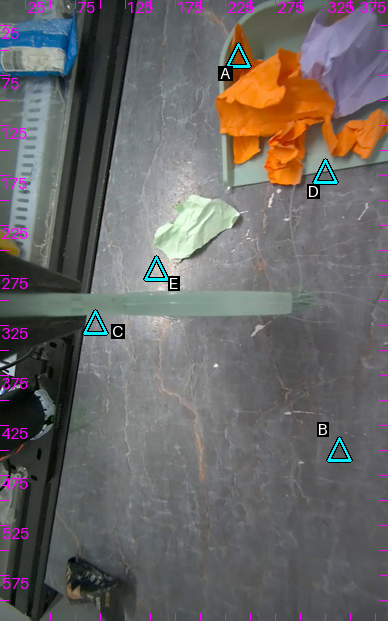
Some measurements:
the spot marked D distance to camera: 0.195m
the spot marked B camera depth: 0.200m
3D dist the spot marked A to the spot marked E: 0.201m
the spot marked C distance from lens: 0.262m
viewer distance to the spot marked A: 0.191m
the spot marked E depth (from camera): 0.239m
